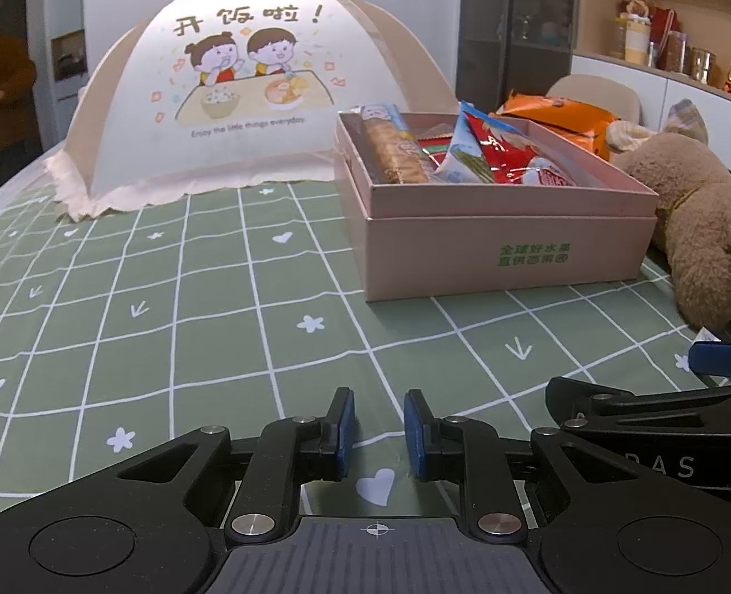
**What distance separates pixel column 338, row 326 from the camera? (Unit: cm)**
Approximately 21.7 cm.

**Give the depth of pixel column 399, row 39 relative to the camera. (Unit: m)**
0.614 m from the camera.

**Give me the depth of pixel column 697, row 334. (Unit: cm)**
Roughly 20.6 cm.

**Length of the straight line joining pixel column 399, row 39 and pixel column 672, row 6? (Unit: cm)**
Looks like 119.5 cm.

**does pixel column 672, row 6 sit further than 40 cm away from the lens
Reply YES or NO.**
YES.

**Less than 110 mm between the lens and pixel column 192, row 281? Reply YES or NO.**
NO.

